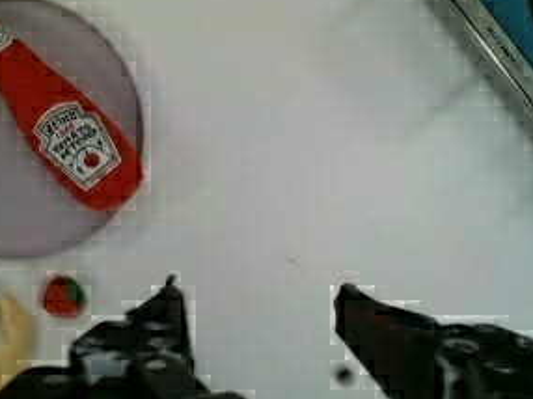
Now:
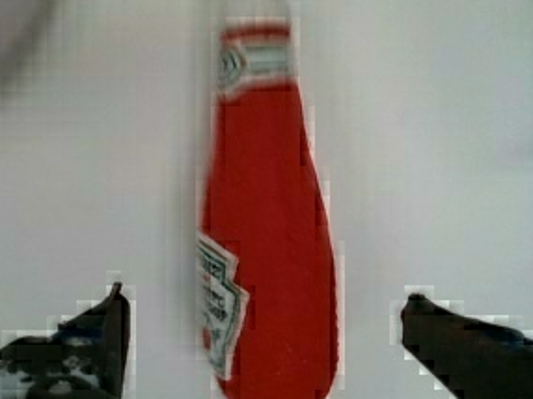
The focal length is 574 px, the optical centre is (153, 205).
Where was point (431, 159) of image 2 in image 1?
[192, 96]
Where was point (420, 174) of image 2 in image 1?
[189, 106]
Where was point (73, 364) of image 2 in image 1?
on the gripper
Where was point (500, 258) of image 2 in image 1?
[244, 133]
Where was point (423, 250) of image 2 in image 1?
[205, 145]
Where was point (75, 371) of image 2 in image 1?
on the gripper
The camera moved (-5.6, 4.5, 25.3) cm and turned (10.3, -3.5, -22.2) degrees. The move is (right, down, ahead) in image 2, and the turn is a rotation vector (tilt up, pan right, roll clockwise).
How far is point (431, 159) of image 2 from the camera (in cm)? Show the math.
In image 1: (192, 96)
Lens distortion: small
With the camera's turn undone = (192, 96) rotated by (-10.3, 3.5, 22.2) degrees = (244, 227)
Parallax in x = 244 - 431 = -187 px
Pixels from centre = 244 - 153 = 91 px
Depth = (focal length * move right - pixels from centre * move ahead) / parallax = (574 * (-5.6) - 91 * 25.3) / (-187) = (-3214.4 - 2302.3) / (-187) = -5516.7 / (-187) = 29.5 cm
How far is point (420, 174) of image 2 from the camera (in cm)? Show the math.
In image 1: (189, 106)
Lens distortion: small
With the camera's turn undone = (189, 106) rotated by (-10.3, 3.5, 22.2) degrees = (238, 235)
Parallax in x = 238 - 420 = -182 px
Pixels from centre = 238 - 153 = 85 px
Depth = (focal length * move right - pixels from centre * move ahead) / parallax = (574 * (-5.6) - 85 * 25.3) / (-182) = (-3214.4 - 2150.5) / (-182) = -5364.9 / (-182) = 29.5 cm
